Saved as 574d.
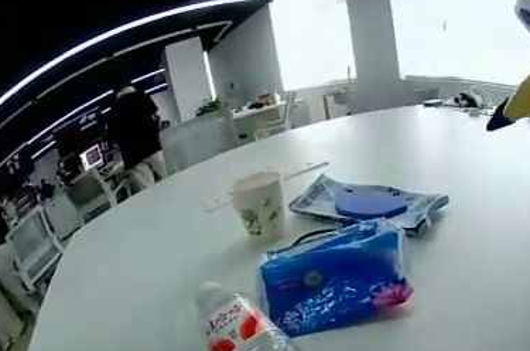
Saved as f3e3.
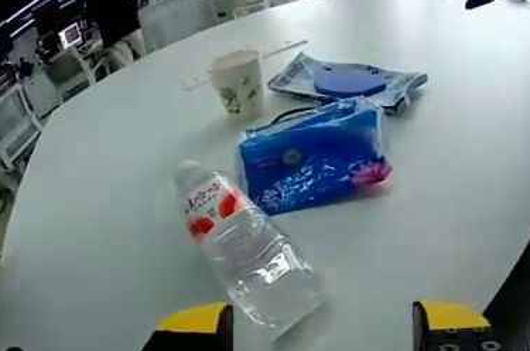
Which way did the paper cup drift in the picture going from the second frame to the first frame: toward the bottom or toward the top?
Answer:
toward the bottom
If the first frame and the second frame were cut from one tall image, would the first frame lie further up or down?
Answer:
up
